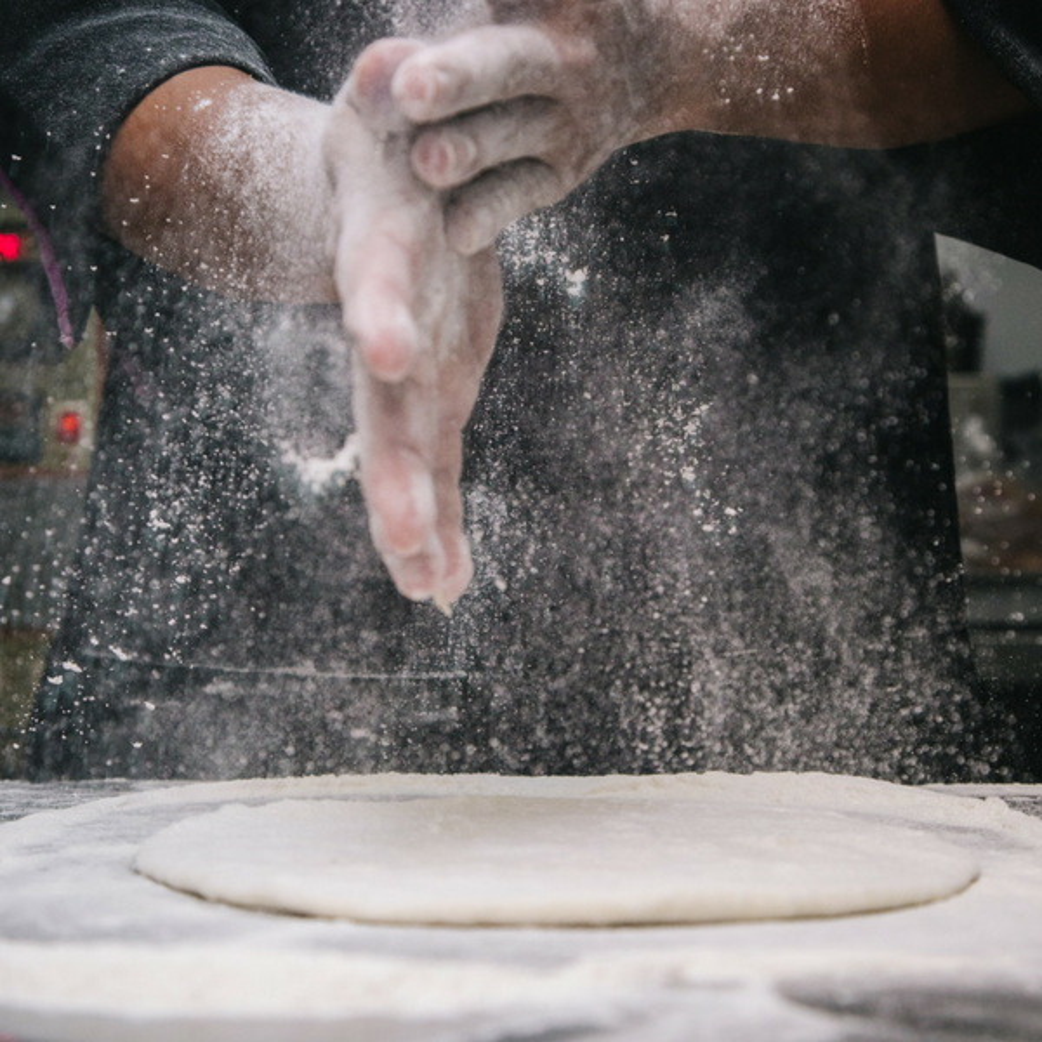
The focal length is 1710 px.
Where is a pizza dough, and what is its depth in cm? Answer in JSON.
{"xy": [567, 851], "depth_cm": 59.5}
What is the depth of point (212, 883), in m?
0.560
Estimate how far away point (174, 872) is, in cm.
57.7
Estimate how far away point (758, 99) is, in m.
0.834
